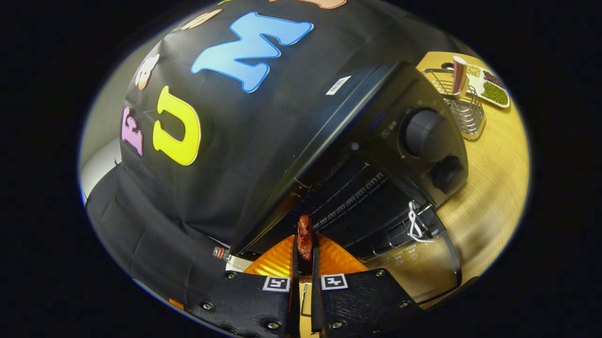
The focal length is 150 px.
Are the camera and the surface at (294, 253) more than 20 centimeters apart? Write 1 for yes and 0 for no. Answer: 0
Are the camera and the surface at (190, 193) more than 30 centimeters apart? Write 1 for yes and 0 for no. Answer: 1
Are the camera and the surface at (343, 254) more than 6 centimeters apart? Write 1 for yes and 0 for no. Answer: 1
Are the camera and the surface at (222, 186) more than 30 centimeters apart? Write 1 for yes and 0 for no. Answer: 1
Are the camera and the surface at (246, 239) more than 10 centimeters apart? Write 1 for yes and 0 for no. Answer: 1
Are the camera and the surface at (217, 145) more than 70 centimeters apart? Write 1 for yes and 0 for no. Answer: 0
